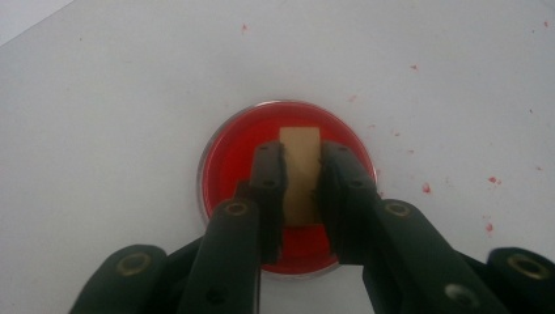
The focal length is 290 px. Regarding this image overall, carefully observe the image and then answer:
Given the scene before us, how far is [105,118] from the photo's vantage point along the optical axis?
0.137 m

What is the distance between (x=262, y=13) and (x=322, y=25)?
0.119ft

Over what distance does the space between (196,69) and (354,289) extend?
133 millimetres

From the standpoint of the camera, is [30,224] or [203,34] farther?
[203,34]

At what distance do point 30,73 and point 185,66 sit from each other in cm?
7.4

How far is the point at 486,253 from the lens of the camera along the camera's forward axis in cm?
14.1

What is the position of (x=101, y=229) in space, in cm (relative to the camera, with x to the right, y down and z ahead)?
(-7.7, 3.2, 12.3)

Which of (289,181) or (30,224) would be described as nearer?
(289,181)

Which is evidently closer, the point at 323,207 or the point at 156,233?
the point at 323,207

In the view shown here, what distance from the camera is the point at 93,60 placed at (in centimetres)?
14.5

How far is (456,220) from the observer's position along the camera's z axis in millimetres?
144

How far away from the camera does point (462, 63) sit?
17.3 centimetres

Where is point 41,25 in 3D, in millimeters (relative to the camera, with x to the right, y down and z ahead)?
(-123, -68, 147)

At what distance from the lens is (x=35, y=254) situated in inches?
4.64

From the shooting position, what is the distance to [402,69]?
0.166 m

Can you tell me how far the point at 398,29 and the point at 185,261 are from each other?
0.584ft

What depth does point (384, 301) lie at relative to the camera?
0.211 ft

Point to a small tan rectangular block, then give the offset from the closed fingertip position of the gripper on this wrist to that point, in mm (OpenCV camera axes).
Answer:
[301,168], offset (0, -2, -9)
